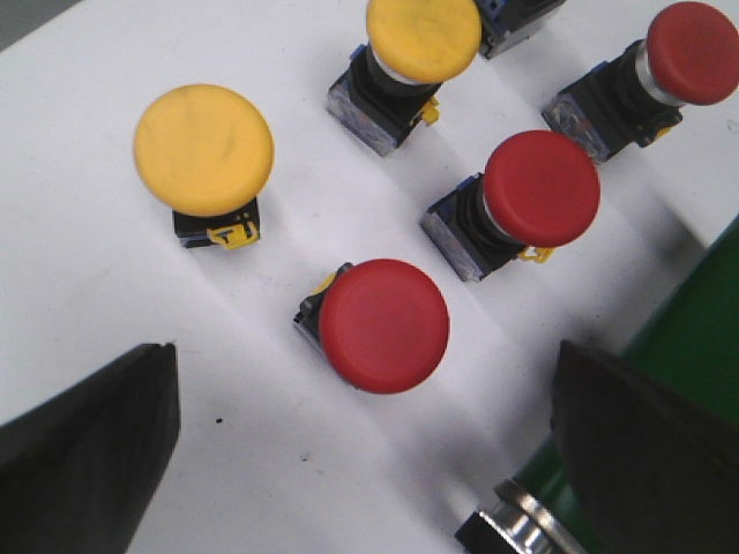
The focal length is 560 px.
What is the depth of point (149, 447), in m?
0.091
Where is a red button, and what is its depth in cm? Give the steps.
Position in the image: (383, 323)
Endpoints: (383, 260), (383, 392)
Size in pixels = 392 − 260 = 132 px
True size ≈ 3.7 cm
Distance from the camera = focal length × true size / size in pixels = 560 × 3.7 / 132 = 15.7 cm
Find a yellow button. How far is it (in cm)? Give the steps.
Position in the image: (203, 149)
Endpoints: (134, 150), (273, 150)
Size in pixels = 273 − 134 = 139 px
True size ≈ 3.7 cm
Distance from the camera = focal length × true size / size in pixels = 560 × 3.7 / 139 = 14.9 cm
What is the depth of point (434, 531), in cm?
22.5
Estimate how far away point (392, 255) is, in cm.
24.0
